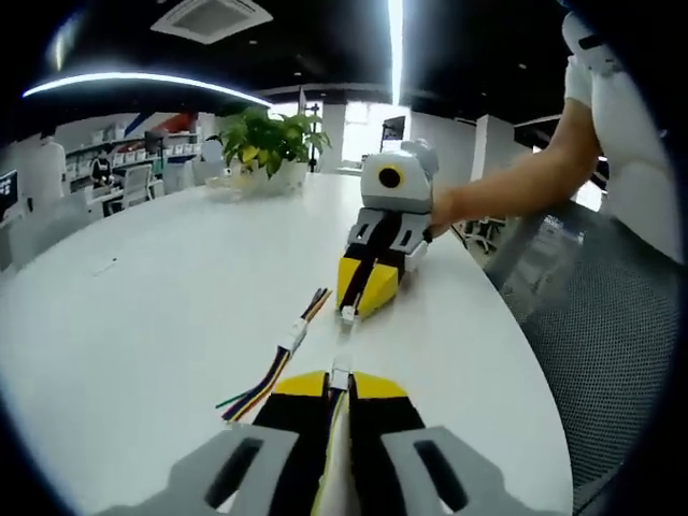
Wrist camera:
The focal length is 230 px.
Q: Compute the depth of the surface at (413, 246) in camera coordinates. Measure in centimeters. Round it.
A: 21 centimeters
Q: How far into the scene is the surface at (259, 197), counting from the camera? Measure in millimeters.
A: 681 millimeters
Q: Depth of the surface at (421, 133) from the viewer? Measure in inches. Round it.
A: 185 inches
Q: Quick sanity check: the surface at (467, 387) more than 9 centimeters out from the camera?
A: yes
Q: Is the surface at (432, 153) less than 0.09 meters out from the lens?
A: no
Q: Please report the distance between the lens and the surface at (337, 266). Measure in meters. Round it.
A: 0.29 meters
